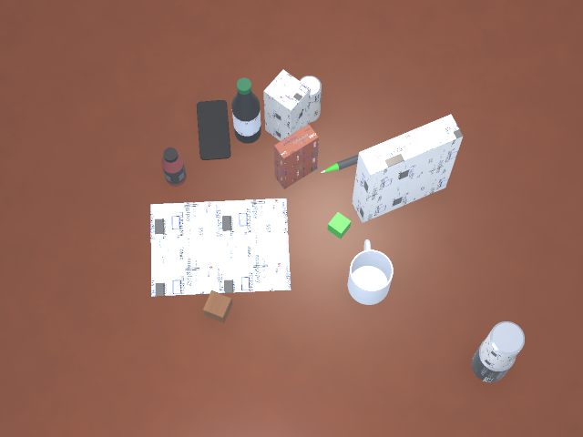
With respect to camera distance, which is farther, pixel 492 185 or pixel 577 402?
pixel 492 185

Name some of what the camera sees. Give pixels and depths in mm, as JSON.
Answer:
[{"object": "bottle", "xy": [173, 167], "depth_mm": 2451}, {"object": "box", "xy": [286, 106], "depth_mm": 2393}]

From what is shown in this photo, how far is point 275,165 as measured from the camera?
2480 mm

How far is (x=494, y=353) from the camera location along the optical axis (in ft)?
7.230

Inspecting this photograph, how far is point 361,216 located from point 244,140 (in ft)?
1.029

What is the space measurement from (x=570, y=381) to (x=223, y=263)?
30.25 inches

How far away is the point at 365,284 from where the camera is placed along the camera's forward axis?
2459mm

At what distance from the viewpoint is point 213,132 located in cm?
257.8

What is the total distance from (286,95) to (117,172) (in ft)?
1.423

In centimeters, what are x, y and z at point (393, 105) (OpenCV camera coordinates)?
(23.2, -25.7, 261.1)

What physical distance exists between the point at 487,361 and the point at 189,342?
24.39 inches

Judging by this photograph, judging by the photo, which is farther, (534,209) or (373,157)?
(534,209)

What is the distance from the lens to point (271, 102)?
2424 millimetres

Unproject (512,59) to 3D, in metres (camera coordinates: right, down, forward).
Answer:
(0.508, -0.365, 2.652)

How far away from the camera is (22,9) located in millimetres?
2696

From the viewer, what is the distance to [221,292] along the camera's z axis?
2457 millimetres

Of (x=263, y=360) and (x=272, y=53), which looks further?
(x=272, y=53)

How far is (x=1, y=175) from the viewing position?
2550mm
